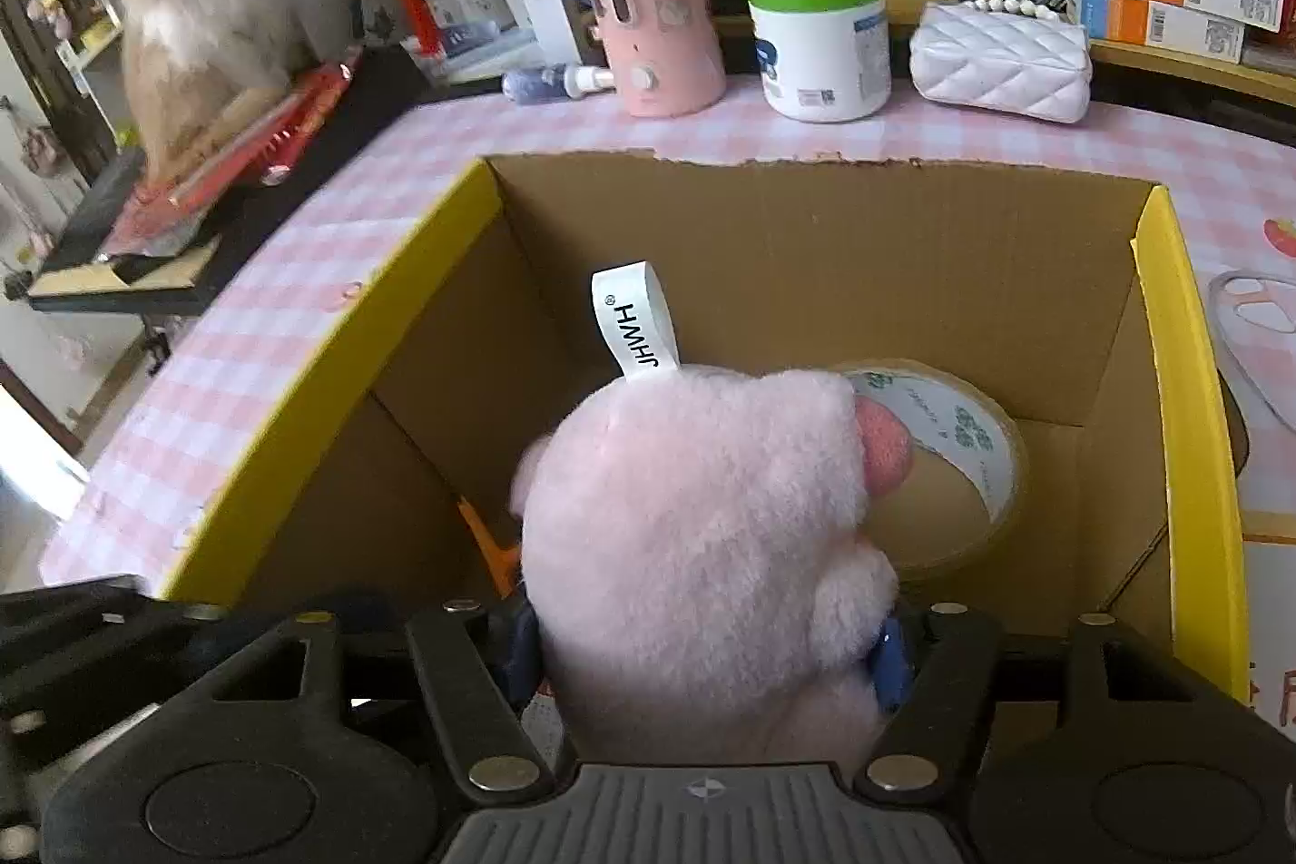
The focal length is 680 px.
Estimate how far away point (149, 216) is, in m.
0.526
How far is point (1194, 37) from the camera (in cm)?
35.0
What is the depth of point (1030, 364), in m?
0.224
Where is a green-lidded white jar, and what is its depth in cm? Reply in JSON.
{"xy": [822, 40], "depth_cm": 37.3}
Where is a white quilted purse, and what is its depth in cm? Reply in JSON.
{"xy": [999, 54], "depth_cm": 35.9}
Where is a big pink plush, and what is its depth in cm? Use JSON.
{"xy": [700, 521], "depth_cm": 9.5}
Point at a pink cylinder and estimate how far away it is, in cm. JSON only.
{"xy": [650, 13], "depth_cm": 40.4}
